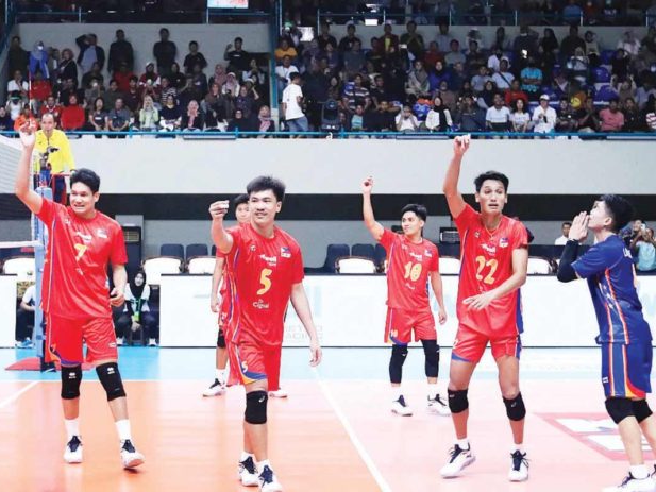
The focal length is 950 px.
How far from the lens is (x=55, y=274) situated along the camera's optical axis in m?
7.46

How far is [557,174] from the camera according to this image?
2128cm

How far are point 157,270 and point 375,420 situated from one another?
975cm

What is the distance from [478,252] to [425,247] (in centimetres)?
316

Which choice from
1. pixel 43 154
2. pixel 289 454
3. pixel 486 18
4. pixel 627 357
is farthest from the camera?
pixel 486 18

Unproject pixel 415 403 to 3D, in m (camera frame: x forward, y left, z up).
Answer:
(10.91, -1.00, -1.80)

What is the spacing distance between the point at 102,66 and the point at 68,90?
6.17ft

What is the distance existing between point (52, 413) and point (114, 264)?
3032 mm

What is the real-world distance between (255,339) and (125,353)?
968 cm

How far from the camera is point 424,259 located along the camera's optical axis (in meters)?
10.3

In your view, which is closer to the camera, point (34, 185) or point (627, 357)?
point (627, 357)

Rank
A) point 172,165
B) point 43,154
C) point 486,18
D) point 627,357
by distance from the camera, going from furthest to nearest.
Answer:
point 486,18
point 172,165
point 43,154
point 627,357

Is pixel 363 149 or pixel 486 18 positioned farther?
pixel 486 18

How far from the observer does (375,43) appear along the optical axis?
23.7 metres

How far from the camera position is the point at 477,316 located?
7.14 meters

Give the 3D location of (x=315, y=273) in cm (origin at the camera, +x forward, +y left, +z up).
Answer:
(1711, 23, -50)

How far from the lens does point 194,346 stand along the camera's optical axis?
16.6 metres

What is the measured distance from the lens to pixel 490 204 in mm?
7046

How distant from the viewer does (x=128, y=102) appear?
21.9 meters

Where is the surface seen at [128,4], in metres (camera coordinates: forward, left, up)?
(24.89, 5.22, 6.31)

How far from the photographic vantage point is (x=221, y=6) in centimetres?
2422

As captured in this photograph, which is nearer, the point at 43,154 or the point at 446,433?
the point at 446,433

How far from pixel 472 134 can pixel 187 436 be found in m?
13.6
